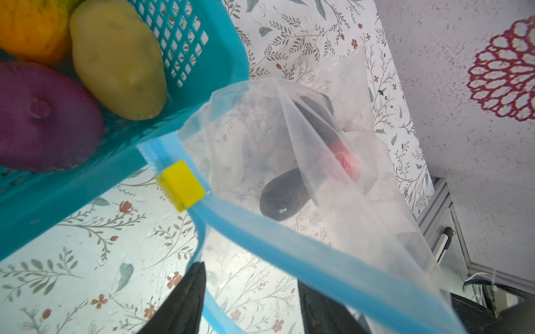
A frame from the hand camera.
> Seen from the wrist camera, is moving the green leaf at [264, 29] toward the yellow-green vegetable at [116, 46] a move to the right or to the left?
left
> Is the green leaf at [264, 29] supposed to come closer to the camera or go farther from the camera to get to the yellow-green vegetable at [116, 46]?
closer
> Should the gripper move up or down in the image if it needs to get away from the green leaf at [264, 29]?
down
